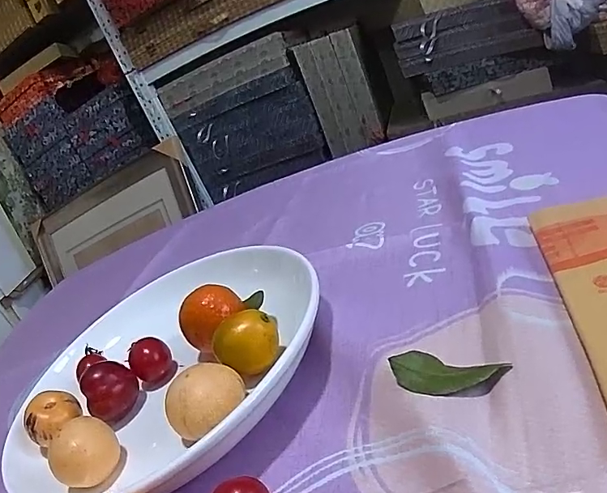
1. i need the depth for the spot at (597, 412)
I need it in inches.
Roughly 6.8 in from the viewpoint.
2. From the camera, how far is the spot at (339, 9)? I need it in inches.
The spot at (339, 9) sits about 53.2 in away.
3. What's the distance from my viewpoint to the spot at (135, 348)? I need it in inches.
13.1 in.
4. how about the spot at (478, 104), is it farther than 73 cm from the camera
Yes
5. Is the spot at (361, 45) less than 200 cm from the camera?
Yes
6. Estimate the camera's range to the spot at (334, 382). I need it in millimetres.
Close to 265 mm.
